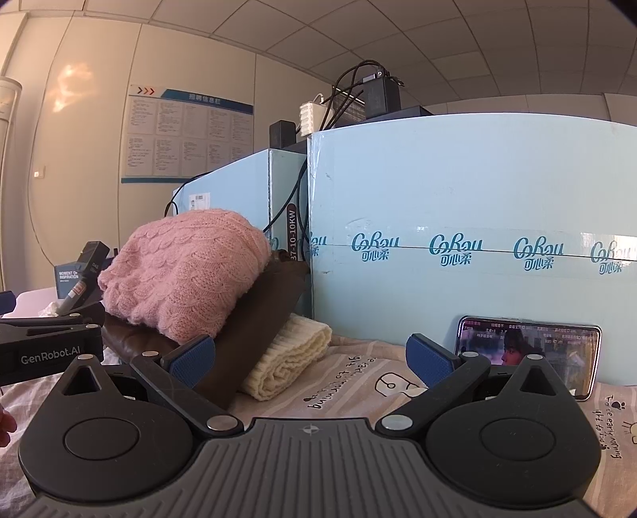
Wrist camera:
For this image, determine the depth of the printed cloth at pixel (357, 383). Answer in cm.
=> 24.6 centimeters
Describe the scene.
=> A black gripper reaches over a printed cloth, where folded knits and a brown item are piled up on the left. Large light blue boxes stand behind them, with a lit phone propped up on the right. A notice board hangs on the pale wall in the background.
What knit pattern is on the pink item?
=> Cable
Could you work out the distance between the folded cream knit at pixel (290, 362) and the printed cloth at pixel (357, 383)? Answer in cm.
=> 6.6 centimeters
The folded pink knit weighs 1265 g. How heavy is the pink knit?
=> The pink knit weighs 1265 g.
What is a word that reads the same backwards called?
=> A word that reads the same backwards is called a palindrome.
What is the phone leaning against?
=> The phone is leaning against a large light blue box.
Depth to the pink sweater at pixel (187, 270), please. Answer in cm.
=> 25.2 centimeters
